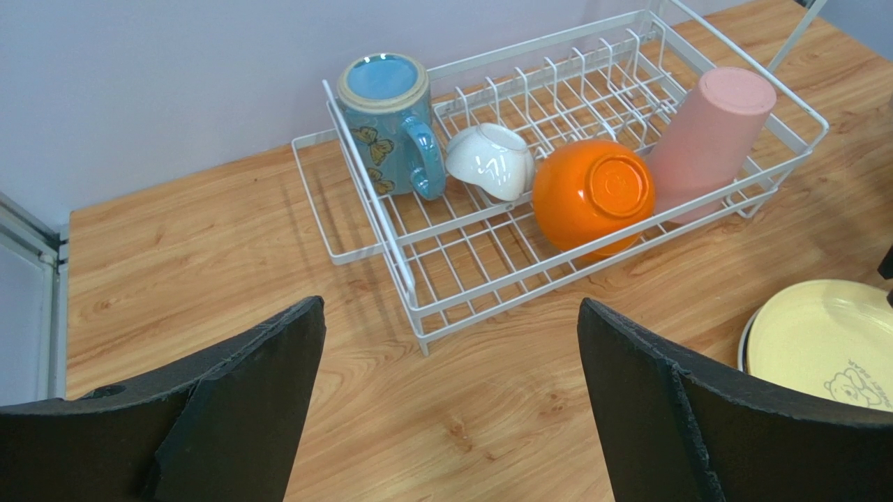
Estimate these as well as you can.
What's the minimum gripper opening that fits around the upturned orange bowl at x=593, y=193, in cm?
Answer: 10.4 centimetres
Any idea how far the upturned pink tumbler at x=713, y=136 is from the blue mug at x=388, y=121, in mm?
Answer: 276 millimetres
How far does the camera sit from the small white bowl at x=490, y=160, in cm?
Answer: 42.5 centimetres
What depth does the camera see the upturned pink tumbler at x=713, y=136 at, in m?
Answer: 0.375 metres
